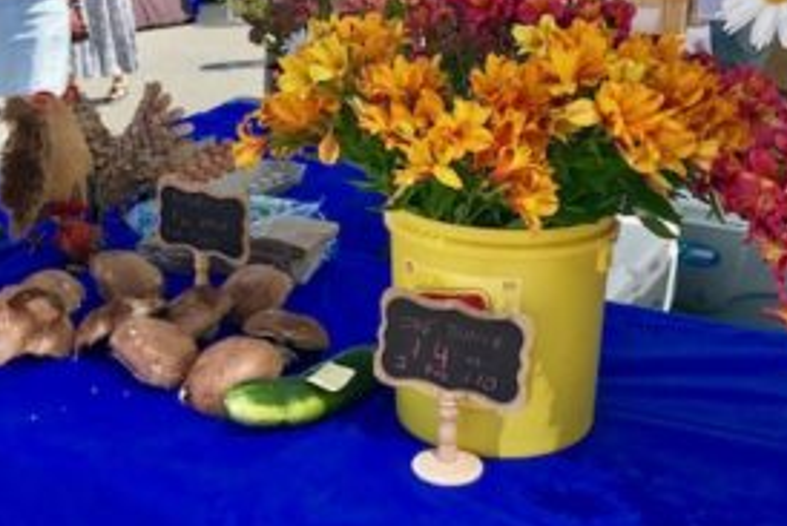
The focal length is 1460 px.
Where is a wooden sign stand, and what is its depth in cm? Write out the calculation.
Position in the image: (452, 369)
Edges: (438, 300), (475, 481)
Size in the image = √((475 − 438)² + (481 − 300)²) = 185 px
Physical size ≈ 17.9 cm
Depth = focal length × physical size / size in the image = 1460 × 17.9 / 185 = 141.3 cm
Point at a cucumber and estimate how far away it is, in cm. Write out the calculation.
Position in the image: (303, 392)
Edges: (228, 415), (371, 372)
Size in the image = √((371 − 228)² + (415 − 372)²) = 149 px
Physical size ≈ 15.6 cm
Depth = focal length × physical size / size in the image = 1460 × 15.6 / 149 = 152.9 cm
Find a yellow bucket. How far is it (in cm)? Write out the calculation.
Position in the image: (515, 288)
Edges: (486, 228), (555, 449)
Size in the image = √((555 − 486)² + (449 − 228)²) = 232 px
Physical size ≈ 23.0 cm
Depth = focal length × physical size / size in the image = 1460 × 23.0 / 232 = 144.7 cm
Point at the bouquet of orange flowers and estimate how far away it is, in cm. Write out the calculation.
Position in the image: (504, 99)
Edges: (274, 93), (739, 110)
Size in the image = √((739 − 274)² + (110 − 93)²) = 465 px
Physical size ≈ 44.9 cm
Depth = focal length × physical size / size in the image = 1460 × 44.9 / 465 = 141.0 cm
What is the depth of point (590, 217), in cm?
144.6
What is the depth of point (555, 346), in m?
1.455
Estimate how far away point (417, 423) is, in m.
1.502
